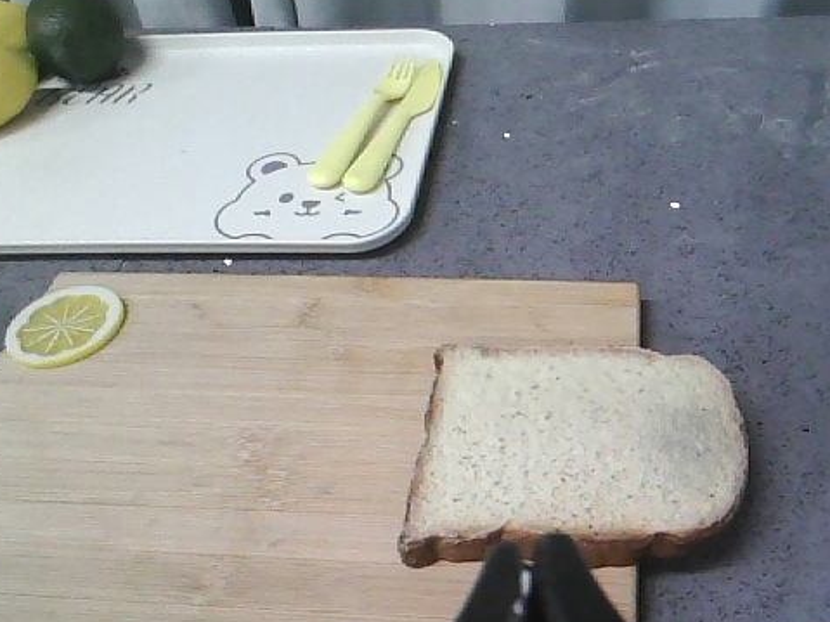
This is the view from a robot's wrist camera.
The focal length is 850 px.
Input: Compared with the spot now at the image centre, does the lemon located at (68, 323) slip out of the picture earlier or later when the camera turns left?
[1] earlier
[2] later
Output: 2
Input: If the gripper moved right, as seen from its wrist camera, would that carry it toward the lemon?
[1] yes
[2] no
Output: 2
